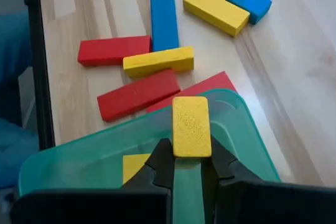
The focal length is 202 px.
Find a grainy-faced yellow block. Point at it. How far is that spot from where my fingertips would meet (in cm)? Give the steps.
Where the fingertips would meet: pixel (177, 147), depth ~ 10.9 cm
Grainy-faced yellow block: pixel (191, 126), depth ~ 8.6 cm
Forward = object depth - fingertip depth = 8.6 - 10.9 = -2.3 cm
Right of the fingertips ~ 0.3 cm
Down from the fingertips ~ -1.3 cm
Straight-line distance = sqrt(forward**2 + right**2 + down**2) = sqrt((-2.3)**2 + 0.3**2 + (-1.3)**2) = 2.7 cm
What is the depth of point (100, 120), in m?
0.213
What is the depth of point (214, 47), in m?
0.219
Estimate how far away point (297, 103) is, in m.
0.190
